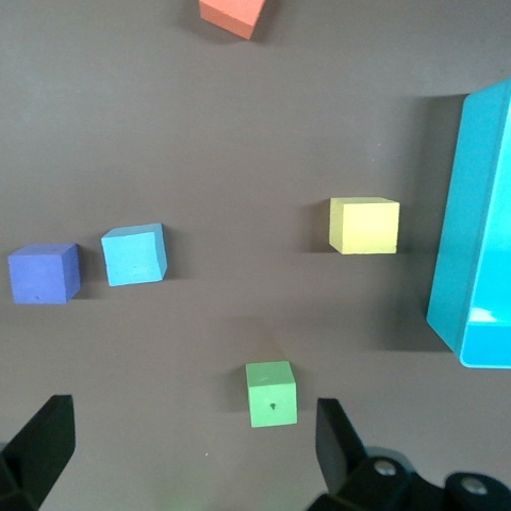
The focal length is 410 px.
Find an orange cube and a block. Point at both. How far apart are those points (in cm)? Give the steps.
Orange cube: pixel (236, 16), depth: about 42.1 cm
Block: pixel (45, 270), depth: about 47.8 cm
Difference in the image plane: about 34.5 cm
Depth difference = 47.8 - 42.1 = 5.7 cm
Total distance = sqrt(difference in the image plane^2 + depth difference^2) = sqrt(34.5^2 + 5.7^2) = 35.0 cm
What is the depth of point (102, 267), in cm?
54.0
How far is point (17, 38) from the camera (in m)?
0.471
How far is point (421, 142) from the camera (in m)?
0.509
